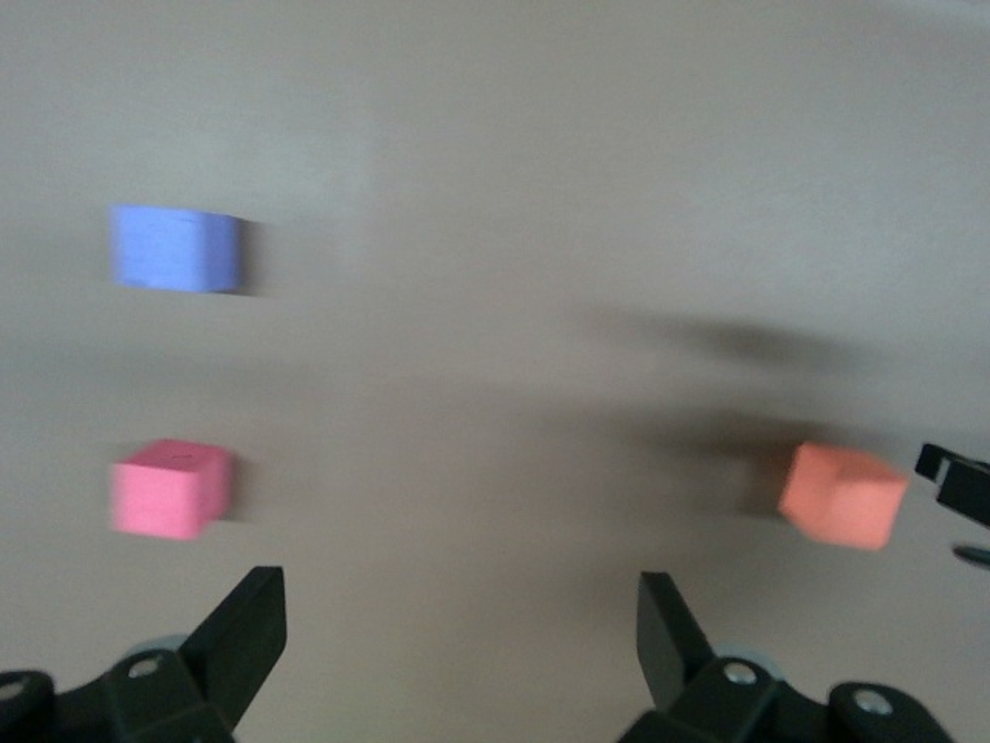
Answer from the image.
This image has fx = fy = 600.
Q1. Which direction, right or left, would the pinkish-red cube at (x=170, y=486) need to go to end up on the other side of the orange block at (x=843, y=494) as seen by the camera?
A1. right

Q2. If this image were spun half a turn, would the gripper appear left of the purple-blue cube at (x=166, y=248)?
A2. yes

Q3. With a barrier placed midway between the orange block at (x=843, y=494) and the pinkish-red cube at (x=170, y=486), which side of it in the image, left or right, would the arm reach to grab the pinkish-red cube at (x=170, y=486)?
A3. left

Q4. Seen from the wrist camera, should the robot steer its gripper right or left to retreat from the purple-blue cube at (x=166, y=248)?
A4. right

Q5. If you swept your eyes down from the top edge of the picture, which of the pinkish-red cube at (x=170, y=486) or the purple-blue cube at (x=166, y=248) would you come to first?
A5. the purple-blue cube

